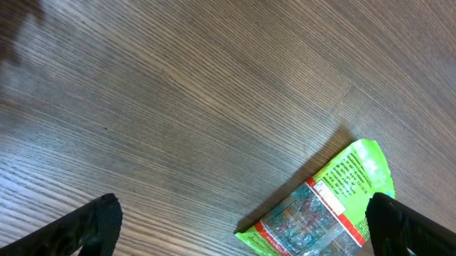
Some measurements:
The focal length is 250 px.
- The green snack packet at [315, 225] - right of the hand or not?
- yes
- Quick one: in the hand's frame, is the green snack packet at [315, 225] up or down from the tool line, and how far in m? Roughly is fine.
- 0.15 meters down
- Suppose you drive the end effector forward by 0.07 meters. Would you still come up short of the green snack packet at [315, 225]?
- yes
